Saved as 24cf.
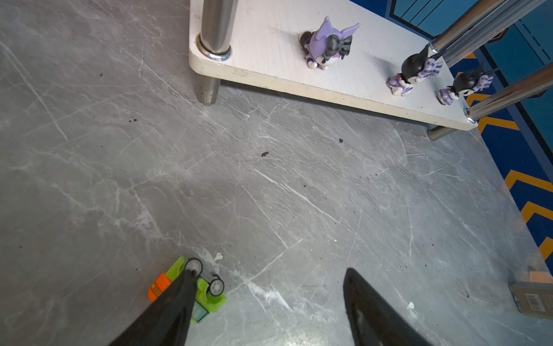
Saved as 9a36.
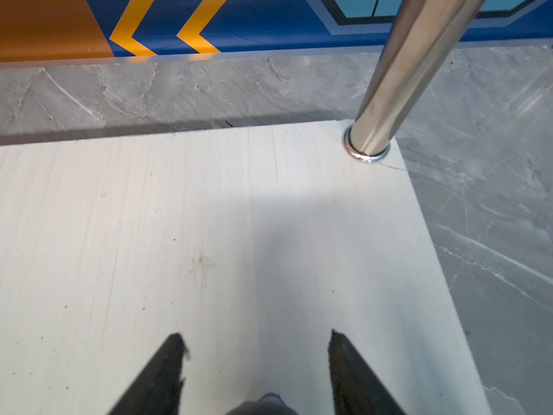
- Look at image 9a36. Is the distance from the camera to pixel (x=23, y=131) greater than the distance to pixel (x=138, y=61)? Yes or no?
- No.
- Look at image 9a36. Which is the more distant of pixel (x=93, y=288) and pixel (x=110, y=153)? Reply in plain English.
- Seen from the camera, of pixel (x=93, y=288) and pixel (x=110, y=153) the further one is pixel (x=110, y=153).
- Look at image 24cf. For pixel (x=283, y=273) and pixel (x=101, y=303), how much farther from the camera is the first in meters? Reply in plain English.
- The depth gap between pixel (x=101, y=303) and the farther pixel (x=283, y=273) is 0.057 m.
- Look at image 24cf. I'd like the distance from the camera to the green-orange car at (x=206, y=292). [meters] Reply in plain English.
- The distance between the lens and the green-orange car at (x=206, y=292) is 0.142 m.
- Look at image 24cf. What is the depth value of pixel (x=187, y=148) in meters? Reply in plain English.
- Relative to the camera, pixel (x=187, y=148) sits at a depth of 0.199 m.
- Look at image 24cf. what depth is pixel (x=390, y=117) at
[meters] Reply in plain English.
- Pixel (x=390, y=117) lies at roughly 0.375 m from the camera.
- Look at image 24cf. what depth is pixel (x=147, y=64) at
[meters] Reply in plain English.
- From the lens, pixel (x=147, y=64) is about 0.213 m away.
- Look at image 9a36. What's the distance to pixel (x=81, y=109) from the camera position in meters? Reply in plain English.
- By my estimate, pixel (x=81, y=109) is 0.271 m from the camera.
